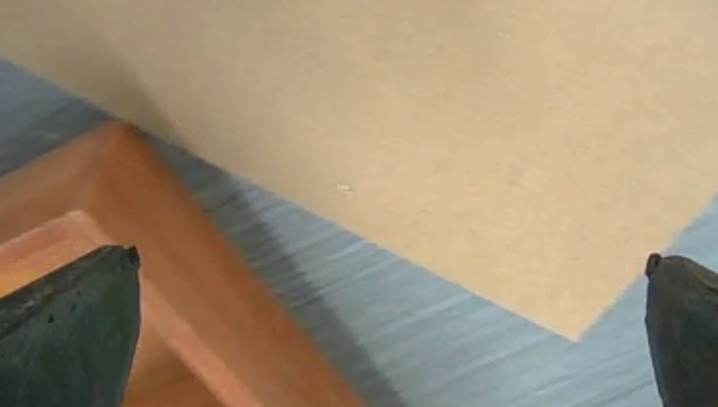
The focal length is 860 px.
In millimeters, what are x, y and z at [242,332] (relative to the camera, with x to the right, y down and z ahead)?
(-33, 37, 255)

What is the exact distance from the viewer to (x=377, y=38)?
234mm

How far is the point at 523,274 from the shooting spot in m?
0.280

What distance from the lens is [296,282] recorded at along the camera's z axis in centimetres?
28.2

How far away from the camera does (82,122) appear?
25.0 centimetres

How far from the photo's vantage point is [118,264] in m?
0.142

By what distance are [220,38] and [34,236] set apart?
0.070 m

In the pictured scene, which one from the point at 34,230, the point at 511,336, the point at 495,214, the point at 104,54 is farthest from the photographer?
the point at 511,336

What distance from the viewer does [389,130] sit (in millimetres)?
250

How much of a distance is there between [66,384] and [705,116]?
0.196 metres

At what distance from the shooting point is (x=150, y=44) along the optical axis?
0.235 m

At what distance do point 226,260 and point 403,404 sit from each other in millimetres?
93

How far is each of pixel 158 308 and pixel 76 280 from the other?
98 mm

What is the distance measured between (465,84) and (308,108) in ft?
0.148

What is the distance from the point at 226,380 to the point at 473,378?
0.340 feet

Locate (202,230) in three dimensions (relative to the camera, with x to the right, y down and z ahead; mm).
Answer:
(-46, 8, 260)

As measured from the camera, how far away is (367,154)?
254 millimetres

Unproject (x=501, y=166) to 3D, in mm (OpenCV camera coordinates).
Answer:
(43, -11, 257)

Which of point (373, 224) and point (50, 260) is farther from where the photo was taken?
point (373, 224)

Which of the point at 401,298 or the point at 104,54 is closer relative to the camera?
the point at 104,54

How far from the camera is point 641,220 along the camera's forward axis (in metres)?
0.268

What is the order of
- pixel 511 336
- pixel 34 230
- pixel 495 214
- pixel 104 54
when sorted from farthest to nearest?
pixel 511 336 > pixel 495 214 > pixel 104 54 > pixel 34 230

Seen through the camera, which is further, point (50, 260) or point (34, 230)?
point (50, 260)
